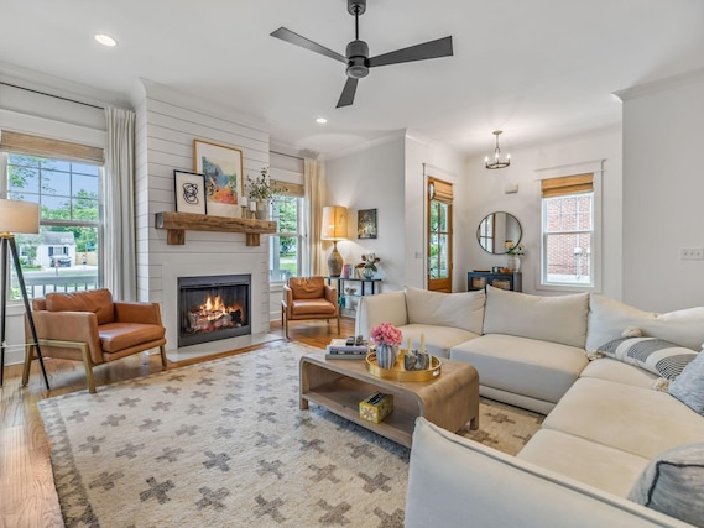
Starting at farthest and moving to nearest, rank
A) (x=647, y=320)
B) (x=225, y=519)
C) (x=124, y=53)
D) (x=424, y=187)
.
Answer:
(x=424, y=187) → (x=124, y=53) → (x=647, y=320) → (x=225, y=519)

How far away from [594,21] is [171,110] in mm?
3969

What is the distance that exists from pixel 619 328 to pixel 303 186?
4.77 m

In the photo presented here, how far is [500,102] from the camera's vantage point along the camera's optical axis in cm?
419

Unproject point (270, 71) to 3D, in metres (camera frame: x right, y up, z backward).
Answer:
(-0.80, 1.88, -3.44)

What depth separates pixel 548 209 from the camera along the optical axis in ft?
18.9

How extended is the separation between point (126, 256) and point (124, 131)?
1.39 m

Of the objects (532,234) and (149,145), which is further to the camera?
(532,234)

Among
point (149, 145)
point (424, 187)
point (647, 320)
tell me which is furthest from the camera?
point (424, 187)

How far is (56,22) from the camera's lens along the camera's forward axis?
8.72 ft

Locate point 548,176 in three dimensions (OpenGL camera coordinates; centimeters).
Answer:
(305, 137, -566)

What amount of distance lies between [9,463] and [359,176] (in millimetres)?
5090

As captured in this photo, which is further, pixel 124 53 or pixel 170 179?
pixel 170 179

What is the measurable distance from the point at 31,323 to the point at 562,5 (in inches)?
184

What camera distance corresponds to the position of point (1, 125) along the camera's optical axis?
10.6 feet

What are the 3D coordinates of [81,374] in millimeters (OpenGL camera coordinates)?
(-2446, -993, -3126)

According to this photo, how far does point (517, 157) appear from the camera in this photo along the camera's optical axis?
5969 mm

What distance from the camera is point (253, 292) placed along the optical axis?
464 cm

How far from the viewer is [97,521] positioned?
143cm

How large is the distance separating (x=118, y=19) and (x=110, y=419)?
9.48 ft

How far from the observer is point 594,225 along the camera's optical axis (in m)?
5.31

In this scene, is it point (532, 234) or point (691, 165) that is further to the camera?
point (532, 234)

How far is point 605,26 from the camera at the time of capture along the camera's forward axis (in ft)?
9.25
